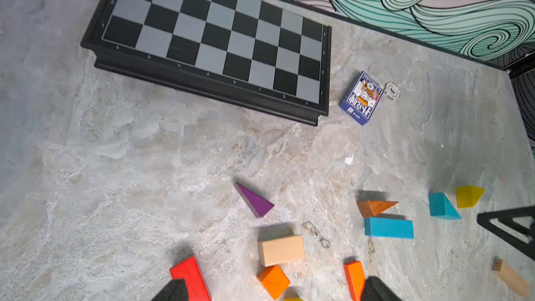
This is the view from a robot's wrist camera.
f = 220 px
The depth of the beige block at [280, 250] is 11.7 inches.
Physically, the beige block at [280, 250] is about 2.5 inches in length.
